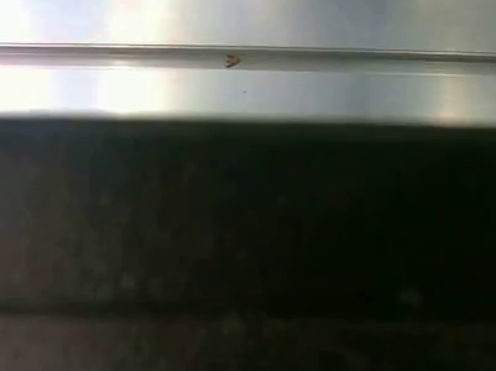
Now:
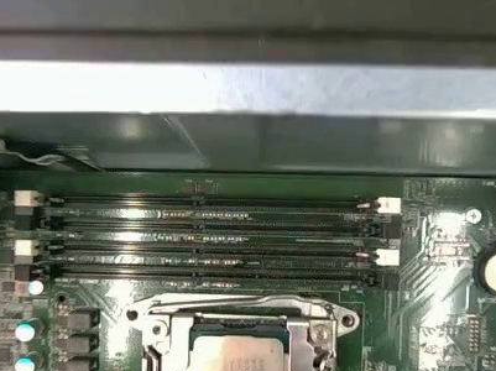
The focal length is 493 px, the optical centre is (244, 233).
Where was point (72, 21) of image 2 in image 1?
moved
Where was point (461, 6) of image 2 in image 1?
moved
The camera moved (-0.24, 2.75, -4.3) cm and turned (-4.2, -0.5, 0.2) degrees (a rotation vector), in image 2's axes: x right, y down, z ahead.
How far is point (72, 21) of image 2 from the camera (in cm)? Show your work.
In image 1: it moved, so can't triangulate
Estimated depth ~ 6.4 cm
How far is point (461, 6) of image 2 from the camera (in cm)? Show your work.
In image 1: it moved, so can't triangulate
Estimated depth ~ 6.3 cm
